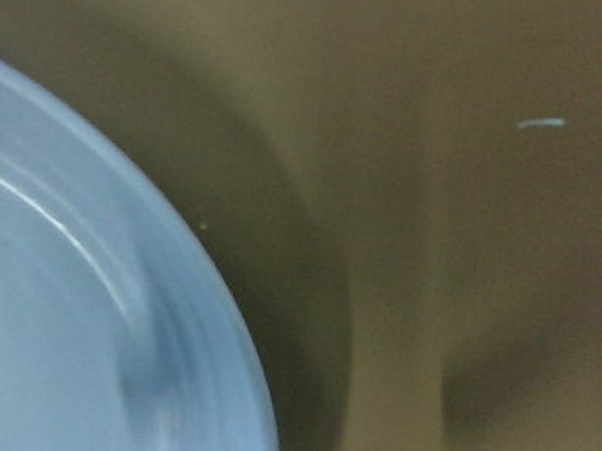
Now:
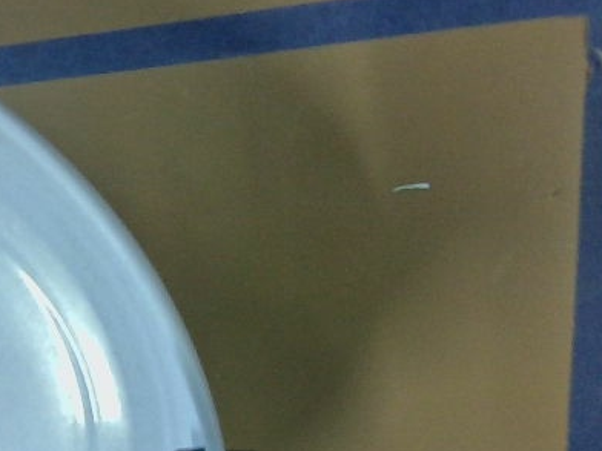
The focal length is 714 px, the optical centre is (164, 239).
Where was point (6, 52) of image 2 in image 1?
out of view
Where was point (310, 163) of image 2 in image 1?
[418, 83]
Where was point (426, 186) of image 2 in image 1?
[558, 122]
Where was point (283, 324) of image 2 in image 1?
[356, 287]
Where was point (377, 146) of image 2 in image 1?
[505, 66]
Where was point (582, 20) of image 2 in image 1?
out of view
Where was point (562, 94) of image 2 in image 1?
out of view
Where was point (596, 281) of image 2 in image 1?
out of view
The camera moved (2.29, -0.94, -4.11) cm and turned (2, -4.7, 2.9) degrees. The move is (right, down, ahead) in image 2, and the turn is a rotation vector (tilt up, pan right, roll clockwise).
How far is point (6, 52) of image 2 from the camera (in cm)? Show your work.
In image 1: out of view, so can't triangulate
Depth by eye ≈ 18.1 cm
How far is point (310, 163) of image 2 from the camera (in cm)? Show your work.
In image 1: (418, 83)
Lens distortion: small
Without the rotation = (418, 83) rotated by (-2, 4.7, -2.9) degrees = (476, 90)
Shift in x = 476 − 310 = 166 px
Pixels from centre = 476 − 164 = 312 px
Depth = (focal length × move right − pixels from centre × move ahead) ÷ shift = (714 × 2.29 − 312 × (-4.11)) ÷ 166 = (1635.06 − (-1282.32)) ÷ 166 = 2917.38 ÷ 166 = 17.6 cm
